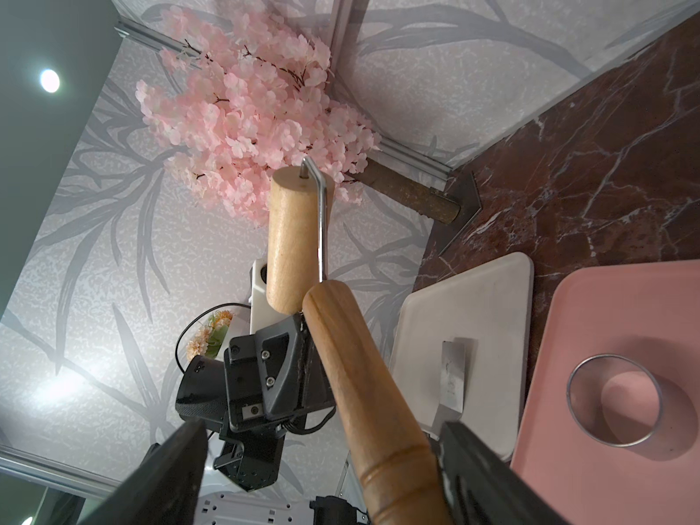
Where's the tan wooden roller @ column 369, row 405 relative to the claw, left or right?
Pretty sure it's right.
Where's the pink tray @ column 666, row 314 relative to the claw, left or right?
Pretty sure it's right.
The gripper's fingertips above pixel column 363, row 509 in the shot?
Yes.
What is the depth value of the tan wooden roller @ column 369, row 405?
The depth is 0.108 meters.
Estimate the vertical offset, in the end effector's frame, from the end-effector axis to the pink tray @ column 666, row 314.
The gripper should go 0.064 meters down.
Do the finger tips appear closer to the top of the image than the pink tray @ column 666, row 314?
No.
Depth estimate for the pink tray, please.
It's roughly 0.258 meters from the lens.
